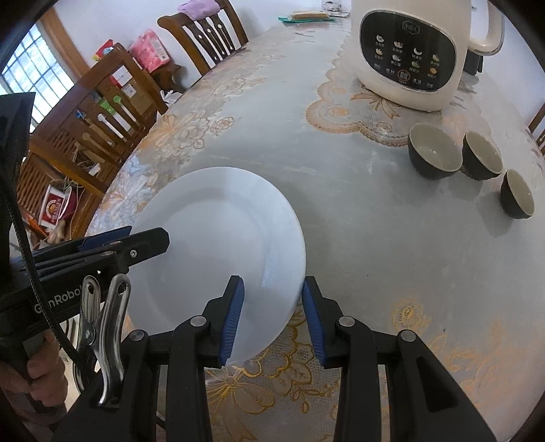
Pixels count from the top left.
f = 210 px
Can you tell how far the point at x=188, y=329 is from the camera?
about 7 cm
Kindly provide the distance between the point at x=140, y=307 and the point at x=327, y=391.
about 15 cm
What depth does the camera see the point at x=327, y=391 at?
about 11 cm
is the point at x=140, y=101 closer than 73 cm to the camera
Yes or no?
no
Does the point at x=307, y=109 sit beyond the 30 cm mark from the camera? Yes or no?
no
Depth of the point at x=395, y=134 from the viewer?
about 19 cm
